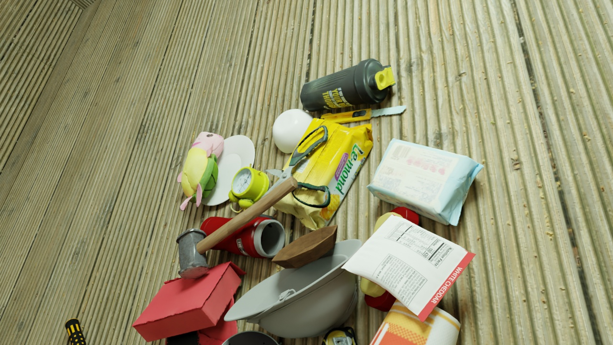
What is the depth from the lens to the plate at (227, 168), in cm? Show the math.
Edges: (242, 135), (216, 205)
Real size across the line of sight ≈ 19.7 cm
Size in pixels = √((242 − 216)² + (205 − 135)²) = 75 px
Focal length ≈ 440 px
Depth = focal length × real size ÷ size in pixels = 440 × 19.7 ÷ 75 = 115.6 cm
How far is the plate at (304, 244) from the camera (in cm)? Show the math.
Edges: (271, 261), (337, 231)
Real size across the line of sight ≈ 13.0 cm
Size in pixels = √((337 − 271)² + (261 − 231)²) = 72 px
Depth = focal length × real size ÷ size in pixels = 440 × 13.0 ÷ 72 = 79.4 cm
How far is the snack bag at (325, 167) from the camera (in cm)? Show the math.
Edges: (369, 124), (305, 227)
Real size across the line of sight ≈ 25.5 cm
Size in pixels = √((369 − 305)² + (227 − 124)²) = 121 px
Depth = focal length × real size ÷ size in pixels = 440 × 25.5 ÷ 121 = 92.7 cm
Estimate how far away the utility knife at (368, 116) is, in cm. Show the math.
Edges: (321, 118), (406, 109)
Real size across the line of sight ≈ 18.7 cm
Size in pixels = √((406 − 321)² + (118 − 109)²) = 85 px
Depth = focal length × real size ÷ size in pixels = 440 × 18.7 ÷ 85 = 96.8 cm
